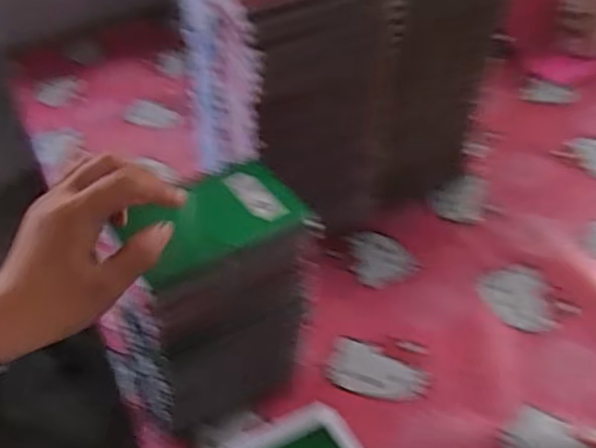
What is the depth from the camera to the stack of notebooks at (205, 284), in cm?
53.9
